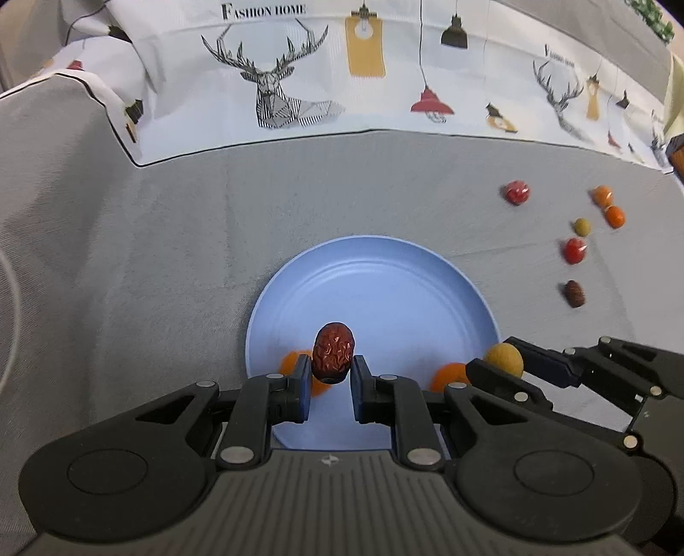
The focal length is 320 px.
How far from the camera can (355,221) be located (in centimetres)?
31.6

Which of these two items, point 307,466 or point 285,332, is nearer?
point 307,466

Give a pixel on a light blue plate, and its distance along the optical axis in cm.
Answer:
[385, 274], 27.4 cm

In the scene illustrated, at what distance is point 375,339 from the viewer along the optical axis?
24.7 centimetres

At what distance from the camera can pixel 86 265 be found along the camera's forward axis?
0.744 feet

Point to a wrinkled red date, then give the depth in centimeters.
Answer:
(334, 352), 14.9 centimeters

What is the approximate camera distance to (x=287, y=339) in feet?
0.774

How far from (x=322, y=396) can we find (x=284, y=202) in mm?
199

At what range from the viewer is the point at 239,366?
0.758 feet

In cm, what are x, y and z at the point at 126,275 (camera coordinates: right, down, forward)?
(-20.0, -1.0, 26.1)

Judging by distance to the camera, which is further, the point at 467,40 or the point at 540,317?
the point at 467,40

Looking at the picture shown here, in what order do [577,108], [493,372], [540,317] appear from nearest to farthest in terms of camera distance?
[493,372], [540,317], [577,108]

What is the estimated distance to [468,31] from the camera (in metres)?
0.388

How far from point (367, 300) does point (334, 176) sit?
16.3cm

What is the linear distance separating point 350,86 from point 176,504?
0.513 meters

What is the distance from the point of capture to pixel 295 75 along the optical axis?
39.9 centimetres

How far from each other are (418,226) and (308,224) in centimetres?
11.4

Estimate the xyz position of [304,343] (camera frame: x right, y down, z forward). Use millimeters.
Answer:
(-22, 44, 237)

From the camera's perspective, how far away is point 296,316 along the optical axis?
24.6 centimetres
